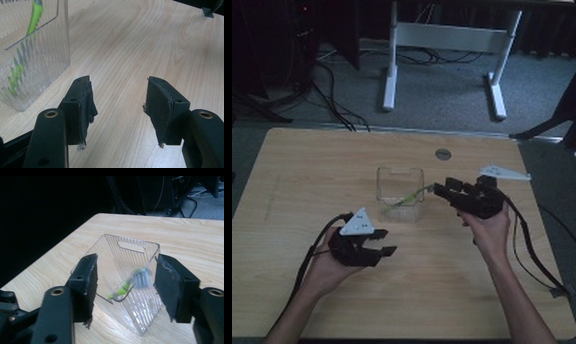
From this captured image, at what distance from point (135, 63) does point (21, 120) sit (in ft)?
0.591

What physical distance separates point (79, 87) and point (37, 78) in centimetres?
10.6

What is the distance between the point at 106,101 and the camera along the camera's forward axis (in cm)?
19.9

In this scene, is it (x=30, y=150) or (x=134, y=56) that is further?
(x=134, y=56)

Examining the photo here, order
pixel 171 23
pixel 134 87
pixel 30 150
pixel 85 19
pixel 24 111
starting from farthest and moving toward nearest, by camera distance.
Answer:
1. pixel 171 23
2. pixel 85 19
3. pixel 134 87
4. pixel 24 111
5. pixel 30 150

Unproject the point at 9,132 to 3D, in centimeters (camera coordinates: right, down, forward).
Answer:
(-11.2, 5.3, 16.0)

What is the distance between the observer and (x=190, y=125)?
0.071 m

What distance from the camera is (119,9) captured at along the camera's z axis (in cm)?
35.0

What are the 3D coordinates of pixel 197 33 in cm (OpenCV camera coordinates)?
(17.8, -10.7, 32.5)

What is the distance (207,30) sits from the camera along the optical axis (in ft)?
1.105

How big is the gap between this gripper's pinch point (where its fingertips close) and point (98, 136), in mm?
78

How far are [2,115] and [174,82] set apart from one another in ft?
0.761

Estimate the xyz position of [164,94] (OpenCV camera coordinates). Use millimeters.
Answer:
(28, 6, 82)

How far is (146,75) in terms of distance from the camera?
235 millimetres

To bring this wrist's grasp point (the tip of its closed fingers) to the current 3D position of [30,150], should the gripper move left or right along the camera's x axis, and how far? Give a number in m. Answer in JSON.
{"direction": "left", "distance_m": 0.033}

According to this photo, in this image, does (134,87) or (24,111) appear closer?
(24,111)

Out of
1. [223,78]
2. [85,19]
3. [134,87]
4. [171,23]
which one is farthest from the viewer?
[171,23]

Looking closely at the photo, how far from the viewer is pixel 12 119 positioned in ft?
0.554

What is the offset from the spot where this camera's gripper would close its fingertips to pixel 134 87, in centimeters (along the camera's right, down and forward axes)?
(2.7, -0.3, 10.4)

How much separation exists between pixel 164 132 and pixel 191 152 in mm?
15

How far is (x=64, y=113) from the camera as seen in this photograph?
0.073 metres

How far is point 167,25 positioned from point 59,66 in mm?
250

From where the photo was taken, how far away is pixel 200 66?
0.263 m

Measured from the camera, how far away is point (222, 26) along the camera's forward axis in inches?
14.00

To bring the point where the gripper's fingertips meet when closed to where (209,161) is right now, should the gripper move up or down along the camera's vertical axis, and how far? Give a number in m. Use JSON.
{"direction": "down", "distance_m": 0.019}

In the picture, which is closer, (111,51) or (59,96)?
(59,96)

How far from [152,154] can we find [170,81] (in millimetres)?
115
